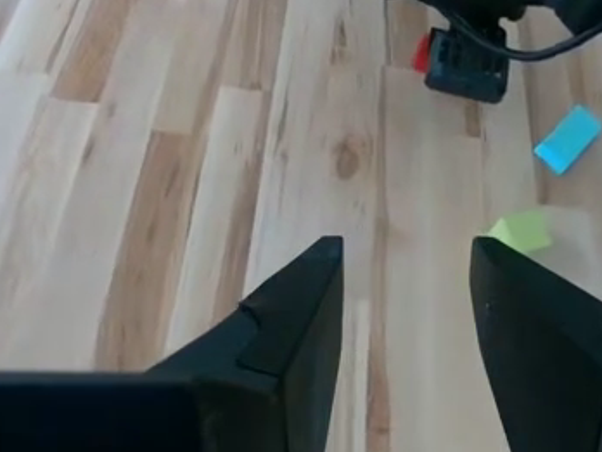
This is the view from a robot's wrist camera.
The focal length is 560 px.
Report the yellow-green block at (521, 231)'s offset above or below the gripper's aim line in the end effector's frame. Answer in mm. Move the gripper 124 millimetres down.
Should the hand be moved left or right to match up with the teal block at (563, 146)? Going by the photo, right.
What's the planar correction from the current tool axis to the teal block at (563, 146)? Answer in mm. Go 153 millimetres right and 86 millimetres down.
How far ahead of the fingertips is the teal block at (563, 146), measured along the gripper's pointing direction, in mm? 347 millimetres in the pointing direction.
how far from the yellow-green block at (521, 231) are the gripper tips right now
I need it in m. approx 0.309 metres
